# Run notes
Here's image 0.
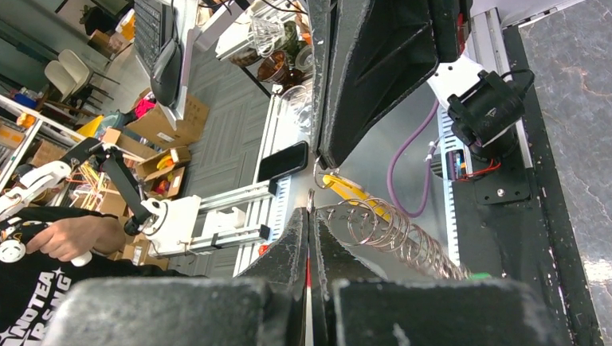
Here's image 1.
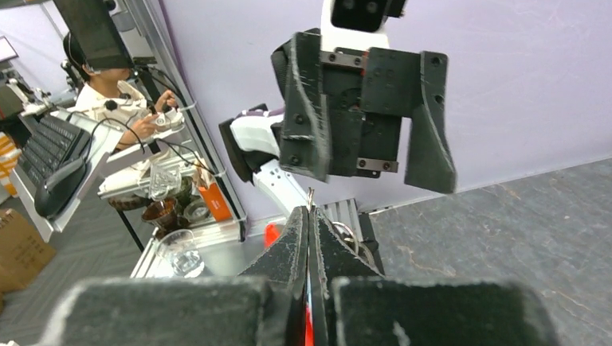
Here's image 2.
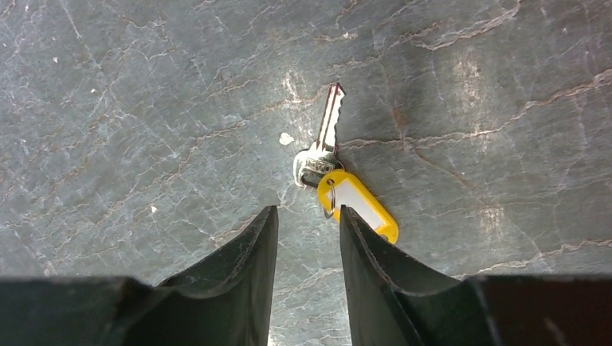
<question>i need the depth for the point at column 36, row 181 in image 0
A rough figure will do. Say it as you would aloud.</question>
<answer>Seventy-five centimetres</answer>
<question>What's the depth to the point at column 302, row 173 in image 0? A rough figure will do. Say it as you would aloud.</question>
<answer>Seventy-seven centimetres</answer>
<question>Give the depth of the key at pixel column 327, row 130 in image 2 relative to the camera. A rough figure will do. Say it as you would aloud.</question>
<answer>Sixteen centimetres</answer>
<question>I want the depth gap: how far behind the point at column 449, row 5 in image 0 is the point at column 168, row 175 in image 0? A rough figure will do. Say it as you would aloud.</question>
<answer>Two hundred sixty-six centimetres</answer>
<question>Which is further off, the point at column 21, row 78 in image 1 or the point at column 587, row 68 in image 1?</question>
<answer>The point at column 21, row 78 in image 1</answer>
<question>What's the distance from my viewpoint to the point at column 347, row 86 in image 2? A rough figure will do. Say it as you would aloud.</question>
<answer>Fifteen centimetres</answer>
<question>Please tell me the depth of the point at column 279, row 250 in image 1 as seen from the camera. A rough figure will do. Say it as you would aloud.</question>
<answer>Ten centimetres</answer>
